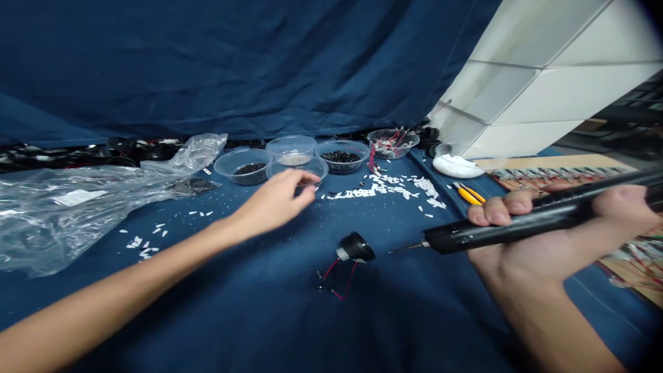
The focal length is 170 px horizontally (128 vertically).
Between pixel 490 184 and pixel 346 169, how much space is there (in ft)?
1.131

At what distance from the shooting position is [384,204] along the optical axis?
0.378m

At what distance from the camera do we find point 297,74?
0.391 meters

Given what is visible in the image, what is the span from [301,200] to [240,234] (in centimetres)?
8.5

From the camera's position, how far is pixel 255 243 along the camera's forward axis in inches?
11.74

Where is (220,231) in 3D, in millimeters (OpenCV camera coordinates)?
(-122, 66, 175)

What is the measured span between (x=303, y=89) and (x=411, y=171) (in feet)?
1.307

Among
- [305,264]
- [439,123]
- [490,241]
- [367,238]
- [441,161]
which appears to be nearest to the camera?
[490,241]

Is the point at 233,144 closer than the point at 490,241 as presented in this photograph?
No

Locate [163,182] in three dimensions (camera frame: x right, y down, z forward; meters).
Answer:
(-0.380, -0.012, 0.348)

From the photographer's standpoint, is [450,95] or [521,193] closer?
[521,193]

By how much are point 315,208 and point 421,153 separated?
0.390 m

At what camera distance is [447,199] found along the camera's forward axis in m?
0.388

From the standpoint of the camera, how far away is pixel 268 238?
305 millimetres

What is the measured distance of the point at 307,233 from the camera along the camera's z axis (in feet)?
1.037

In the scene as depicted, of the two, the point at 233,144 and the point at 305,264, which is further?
the point at 233,144

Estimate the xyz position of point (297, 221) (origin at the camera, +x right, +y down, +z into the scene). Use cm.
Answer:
(-6.9, 9.4, 33.3)

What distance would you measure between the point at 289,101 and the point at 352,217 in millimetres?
433

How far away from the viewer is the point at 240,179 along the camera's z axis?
40.4 cm

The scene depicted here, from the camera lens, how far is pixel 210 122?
18.11 inches

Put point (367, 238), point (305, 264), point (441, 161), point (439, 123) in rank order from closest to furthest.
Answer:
1. point (305, 264)
2. point (367, 238)
3. point (441, 161)
4. point (439, 123)

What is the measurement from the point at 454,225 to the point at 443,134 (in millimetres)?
501

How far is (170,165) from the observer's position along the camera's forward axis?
0.396 meters
